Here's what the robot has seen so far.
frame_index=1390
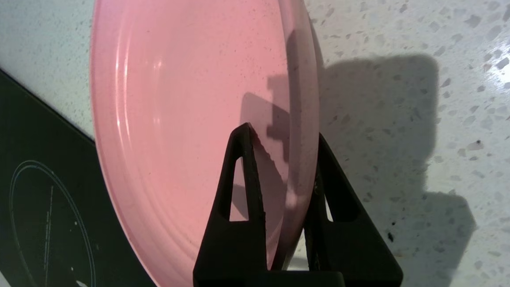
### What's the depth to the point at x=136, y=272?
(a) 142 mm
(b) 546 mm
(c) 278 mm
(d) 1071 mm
c

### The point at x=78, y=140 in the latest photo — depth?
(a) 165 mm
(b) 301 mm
b

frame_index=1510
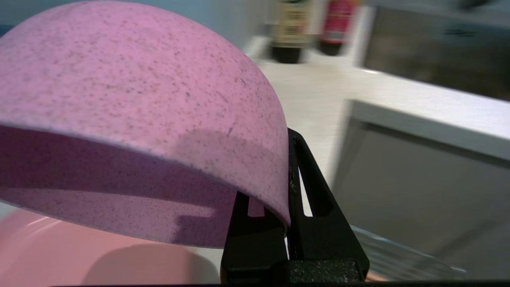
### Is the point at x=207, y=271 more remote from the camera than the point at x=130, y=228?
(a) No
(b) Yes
b

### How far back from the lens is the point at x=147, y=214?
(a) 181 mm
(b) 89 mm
a

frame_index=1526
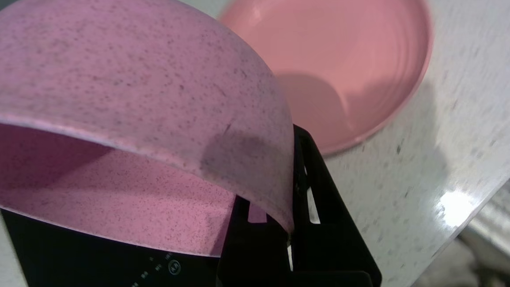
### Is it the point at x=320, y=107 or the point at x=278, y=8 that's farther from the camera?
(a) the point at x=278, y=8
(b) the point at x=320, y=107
a

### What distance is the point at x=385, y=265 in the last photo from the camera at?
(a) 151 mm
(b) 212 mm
b

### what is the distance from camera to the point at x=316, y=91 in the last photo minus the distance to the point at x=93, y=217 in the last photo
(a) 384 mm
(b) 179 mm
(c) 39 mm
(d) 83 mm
d

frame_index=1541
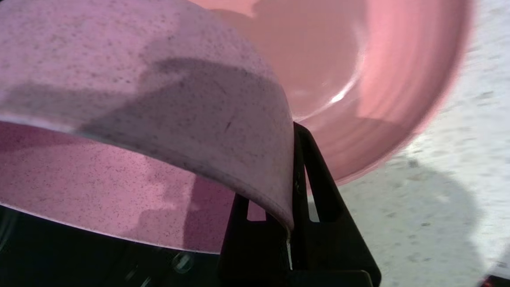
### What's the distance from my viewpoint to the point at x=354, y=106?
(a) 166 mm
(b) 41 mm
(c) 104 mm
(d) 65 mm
a

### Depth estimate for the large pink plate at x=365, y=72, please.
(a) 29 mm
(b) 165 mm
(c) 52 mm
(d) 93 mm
b

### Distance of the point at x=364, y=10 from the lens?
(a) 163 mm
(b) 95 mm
a

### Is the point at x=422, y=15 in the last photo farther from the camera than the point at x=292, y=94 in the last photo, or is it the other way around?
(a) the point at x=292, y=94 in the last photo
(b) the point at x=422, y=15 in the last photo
a

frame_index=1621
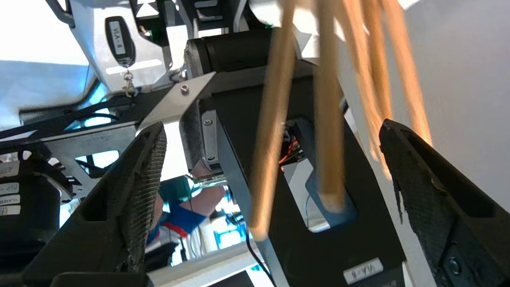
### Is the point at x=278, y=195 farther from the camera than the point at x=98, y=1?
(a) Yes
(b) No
b

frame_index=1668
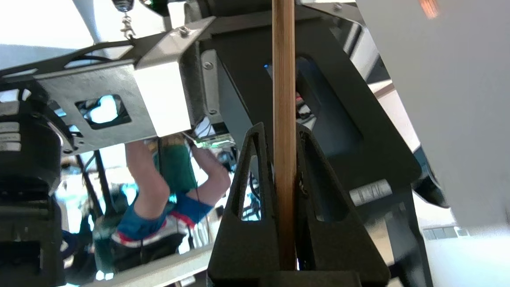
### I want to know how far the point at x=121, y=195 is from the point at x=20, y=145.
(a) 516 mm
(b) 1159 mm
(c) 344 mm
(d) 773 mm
b

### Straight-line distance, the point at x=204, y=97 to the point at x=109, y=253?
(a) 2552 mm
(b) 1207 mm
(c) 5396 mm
b

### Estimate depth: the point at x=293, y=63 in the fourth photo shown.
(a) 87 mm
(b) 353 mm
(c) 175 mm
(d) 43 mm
c

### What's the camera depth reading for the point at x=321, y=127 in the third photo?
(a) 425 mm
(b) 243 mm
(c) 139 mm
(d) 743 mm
b

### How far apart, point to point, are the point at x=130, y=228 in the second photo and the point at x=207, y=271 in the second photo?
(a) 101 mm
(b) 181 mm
a

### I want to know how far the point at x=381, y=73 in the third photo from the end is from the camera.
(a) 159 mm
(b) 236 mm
a

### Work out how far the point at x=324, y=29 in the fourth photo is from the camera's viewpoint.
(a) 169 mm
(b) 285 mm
a

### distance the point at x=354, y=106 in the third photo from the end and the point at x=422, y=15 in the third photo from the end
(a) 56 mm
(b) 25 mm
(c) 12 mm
a

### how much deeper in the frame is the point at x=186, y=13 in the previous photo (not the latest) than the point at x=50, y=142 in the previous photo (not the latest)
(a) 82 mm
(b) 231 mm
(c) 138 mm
b

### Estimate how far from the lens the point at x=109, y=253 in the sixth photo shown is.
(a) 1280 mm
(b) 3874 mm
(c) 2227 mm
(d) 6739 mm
a

